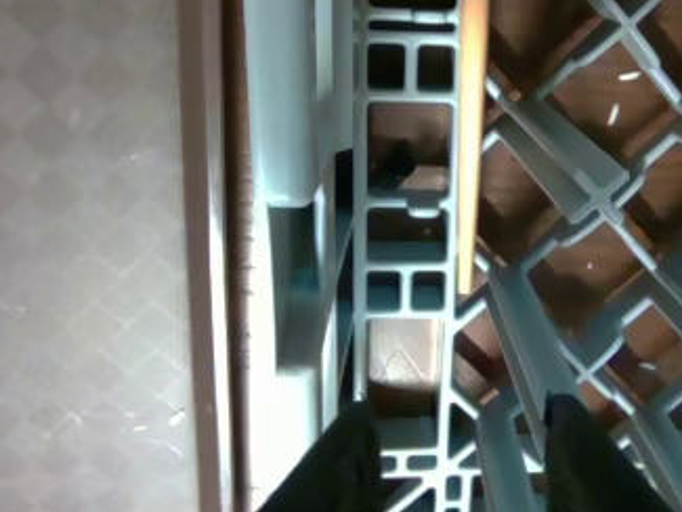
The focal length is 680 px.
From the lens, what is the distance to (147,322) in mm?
232

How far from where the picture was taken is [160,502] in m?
0.259

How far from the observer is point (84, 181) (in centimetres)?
21.6

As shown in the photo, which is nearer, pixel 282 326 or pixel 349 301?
pixel 282 326

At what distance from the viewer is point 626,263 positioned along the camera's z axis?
0.716 ft

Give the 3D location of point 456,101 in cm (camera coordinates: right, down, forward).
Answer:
(3.2, -4.3, 18.5)

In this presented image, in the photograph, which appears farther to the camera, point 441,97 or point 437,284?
point 437,284

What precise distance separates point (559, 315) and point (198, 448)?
13.2 cm

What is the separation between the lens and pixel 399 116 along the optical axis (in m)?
0.203

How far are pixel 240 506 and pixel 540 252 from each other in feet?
0.466

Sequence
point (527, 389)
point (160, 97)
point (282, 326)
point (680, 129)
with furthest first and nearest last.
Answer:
1. point (160, 97)
2. point (680, 129)
3. point (527, 389)
4. point (282, 326)

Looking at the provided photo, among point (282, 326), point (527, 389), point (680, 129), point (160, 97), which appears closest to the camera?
point (282, 326)

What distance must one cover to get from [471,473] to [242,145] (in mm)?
131

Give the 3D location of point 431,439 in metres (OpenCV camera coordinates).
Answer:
(0.031, 0.062, 0.233)

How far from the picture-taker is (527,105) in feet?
0.554

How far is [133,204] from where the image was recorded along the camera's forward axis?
218mm

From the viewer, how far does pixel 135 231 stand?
22.1 centimetres

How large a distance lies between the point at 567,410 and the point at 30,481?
227 millimetres

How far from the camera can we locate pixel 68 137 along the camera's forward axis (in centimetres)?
21.1

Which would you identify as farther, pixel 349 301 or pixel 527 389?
pixel 349 301

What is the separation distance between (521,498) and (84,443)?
0.488 feet

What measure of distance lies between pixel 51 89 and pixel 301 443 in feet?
0.443

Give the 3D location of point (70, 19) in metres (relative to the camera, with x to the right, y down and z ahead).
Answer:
(-0.075, -0.066, 0.198)
